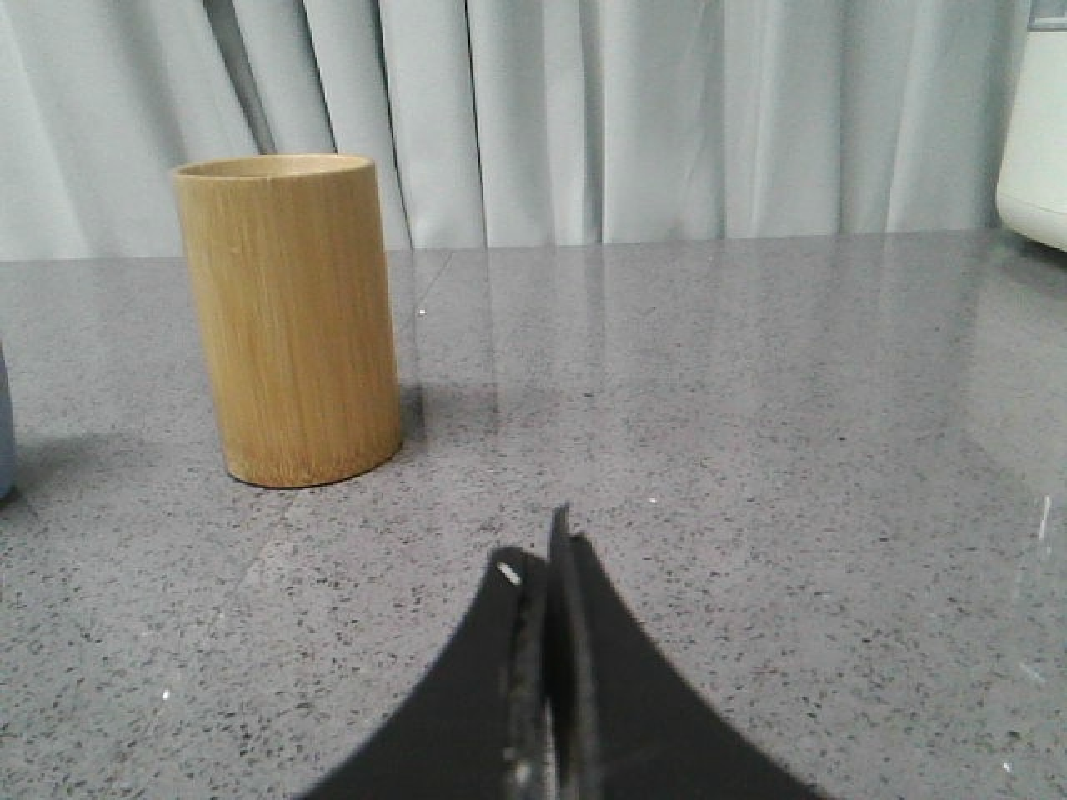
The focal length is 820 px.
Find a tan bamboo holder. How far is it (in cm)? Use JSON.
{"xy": [289, 317], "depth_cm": 32.3}
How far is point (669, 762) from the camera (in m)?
0.065
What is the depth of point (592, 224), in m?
0.761
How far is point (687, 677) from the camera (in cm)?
23.6
